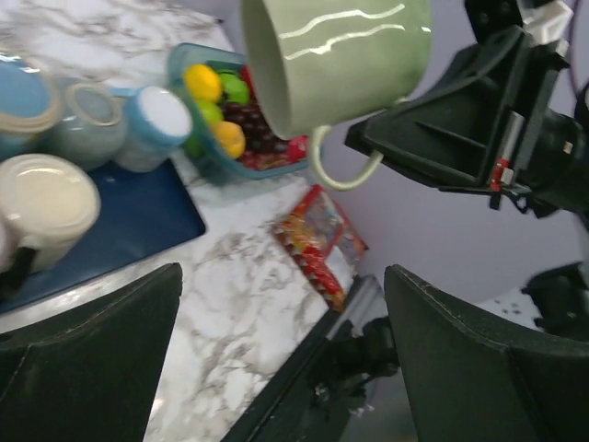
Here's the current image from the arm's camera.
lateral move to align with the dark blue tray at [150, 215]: 19 cm to the left
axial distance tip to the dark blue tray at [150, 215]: 24 cm
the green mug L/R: Right
